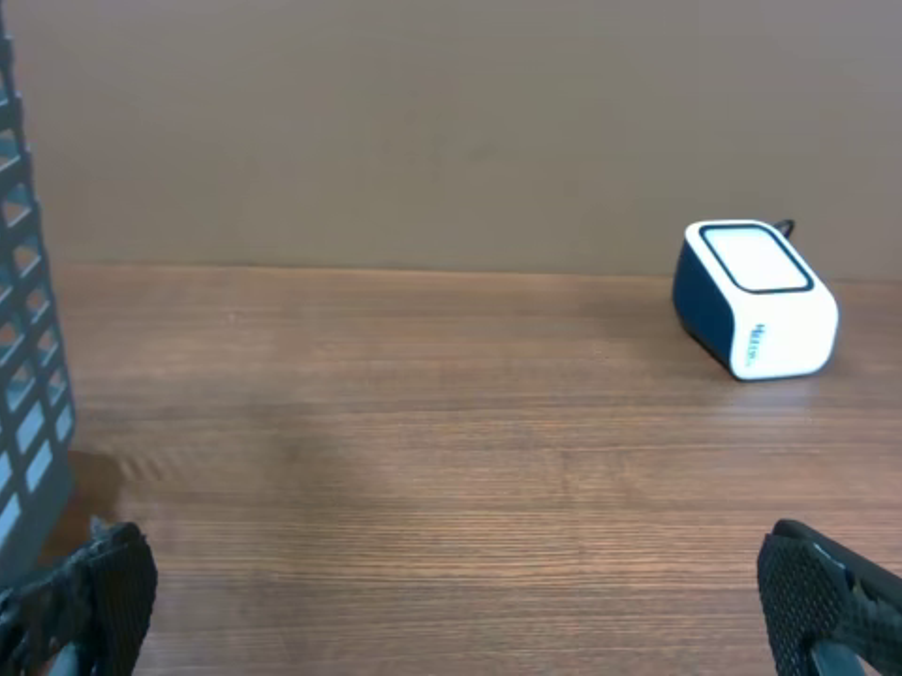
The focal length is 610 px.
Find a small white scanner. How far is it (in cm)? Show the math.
Pixel: (756, 308)
Endpoints: (685, 233), (820, 367)
Size in pixels = sqrt((820 - 685)^2 + (367 - 233)^2) = 190 px
Physical size ≈ 14.7 cm
Depth = focal length * physical size / size in pixels = 610 * 14.7 / 190 = 47.2 cm
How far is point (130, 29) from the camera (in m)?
0.517
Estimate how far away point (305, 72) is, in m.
0.538
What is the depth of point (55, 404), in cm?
30.0
